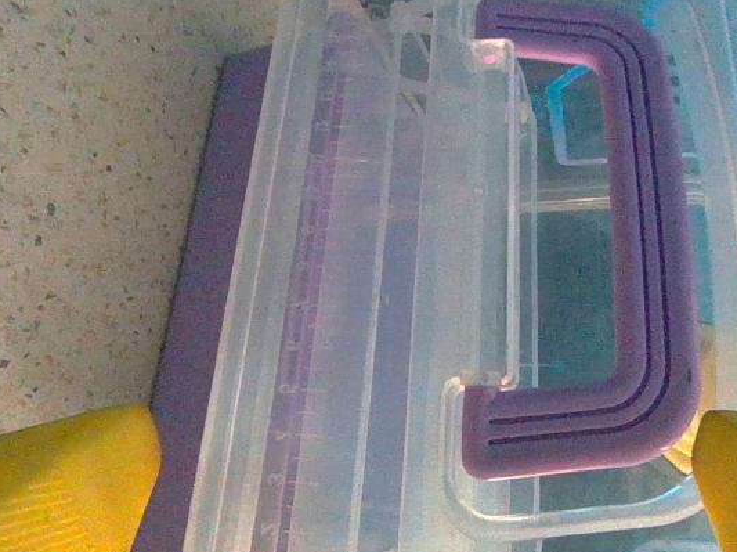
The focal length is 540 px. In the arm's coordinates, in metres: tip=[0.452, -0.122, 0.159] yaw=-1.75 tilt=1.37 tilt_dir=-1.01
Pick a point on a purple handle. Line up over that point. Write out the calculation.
Purple handle: pixel (620, 421)
Going straight down, the gripper lands: left of the image
Offset right in the image ≈ 0.046 m
Offset up in the image ≈ 0.000 m
Image right, in the arm's axes = (cos(yaw), sin(yaw)) = (cos(-1.75), sin(-1.75)) = (-0.178, -0.984)
Image up, in the arm's axes = (-sin(yaw), cos(yaw)) = (0.984, -0.178)
Move = offset right × image right + offset up × image up = 0.046 × (-0.178, -0.984) + 0.000 × (0.984, -0.178) = (-0.008, -0.045) m
New position = tip + move = (0.452, -0.122) + (-0.008, -0.045) = (0.444, -0.167) m
Distance to move = √((-0.008)² + (-0.045)²) = 0.046 m
Already lined up (within 0.02 m)? 0.046 ≥ 0.02, so no
